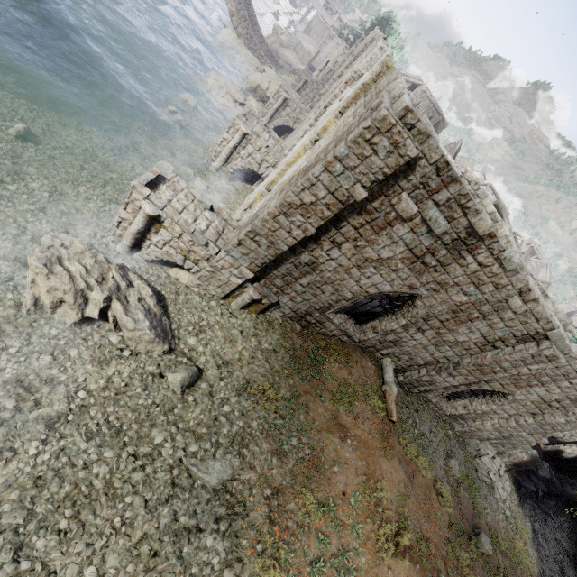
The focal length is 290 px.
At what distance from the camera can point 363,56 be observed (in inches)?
743

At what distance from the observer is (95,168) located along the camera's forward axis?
1267cm

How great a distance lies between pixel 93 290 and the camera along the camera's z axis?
8352 mm

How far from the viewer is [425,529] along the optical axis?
8875 mm

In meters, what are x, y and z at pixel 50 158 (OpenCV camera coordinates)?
(-9.55, -5.24, 11.59)

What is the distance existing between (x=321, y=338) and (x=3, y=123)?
49.4 feet

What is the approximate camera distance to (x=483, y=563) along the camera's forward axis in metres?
9.99

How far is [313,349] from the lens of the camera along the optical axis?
11648 millimetres

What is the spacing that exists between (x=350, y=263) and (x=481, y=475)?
1369 centimetres

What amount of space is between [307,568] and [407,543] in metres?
2.81

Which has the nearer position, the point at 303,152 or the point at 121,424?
the point at 121,424

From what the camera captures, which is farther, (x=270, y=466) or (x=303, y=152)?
(x=303, y=152)

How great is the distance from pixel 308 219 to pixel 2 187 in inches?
410

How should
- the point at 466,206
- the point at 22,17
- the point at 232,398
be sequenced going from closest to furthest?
the point at 466,206 → the point at 232,398 → the point at 22,17

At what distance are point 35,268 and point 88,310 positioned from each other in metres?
1.64

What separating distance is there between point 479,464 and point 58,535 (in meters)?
17.7

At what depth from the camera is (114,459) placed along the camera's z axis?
7.07 meters

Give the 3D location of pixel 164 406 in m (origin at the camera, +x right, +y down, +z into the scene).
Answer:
(-3.55, 3.37, 8.26)

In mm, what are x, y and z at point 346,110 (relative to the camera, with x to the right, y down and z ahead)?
(2101, -6432, 10422)

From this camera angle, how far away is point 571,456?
22.2 m

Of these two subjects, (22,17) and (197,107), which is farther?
(197,107)

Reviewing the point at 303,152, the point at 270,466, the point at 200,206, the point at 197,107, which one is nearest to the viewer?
the point at 270,466

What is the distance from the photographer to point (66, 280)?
7.89m
